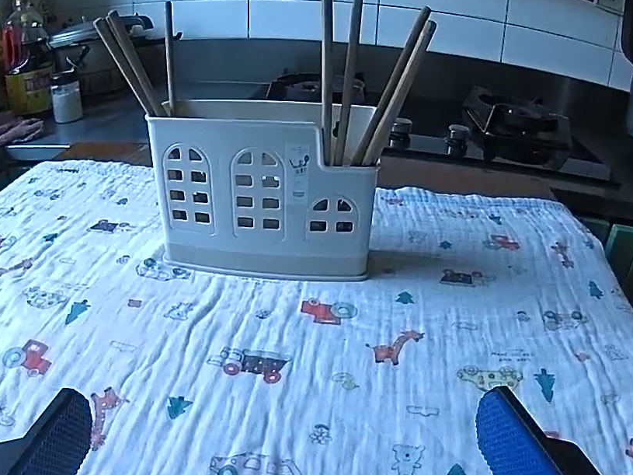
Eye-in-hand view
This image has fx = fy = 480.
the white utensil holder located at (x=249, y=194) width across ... 19 cm
